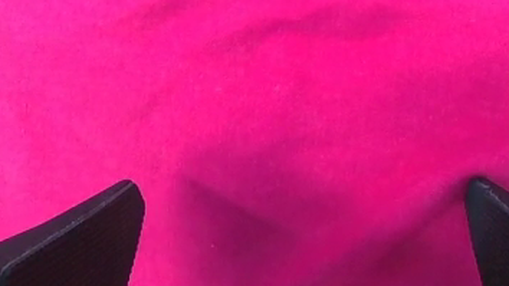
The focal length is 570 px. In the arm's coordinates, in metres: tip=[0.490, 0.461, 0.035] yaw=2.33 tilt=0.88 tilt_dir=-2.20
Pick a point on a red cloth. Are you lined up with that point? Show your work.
Red cloth: at (301, 121)
Going straight down, the gripper lands at: (308, 187)
Offset right in the picture ≈ -0.002 m
Offset up in the picture ≈ 0.018 m
Picture right, in the arm's axes = (cos(yaw), sin(yaw)) = (cos(2.33), sin(2.33)) = (-0.688, 0.725)
Picture up, in the arm's axes = (-sin(yaw), cos(yaw)) = (-0.725, -0.688)
Move = offset right · picture right + offset up · picture up = -0.002 · (-0.688, 0.725) + 0.018 · (-0.725, -0.688) = (-0.012, -0.014) m
Goal = tip + move = (0.490, 0.461) + (-0.012, -0.014) = (0.478, 0.447) m
Distance to move = √((-0.012)² + (-0.014)²) = 0.018 m
Lined up (within 0.02 m)? 0.018 < 0.02, so yes
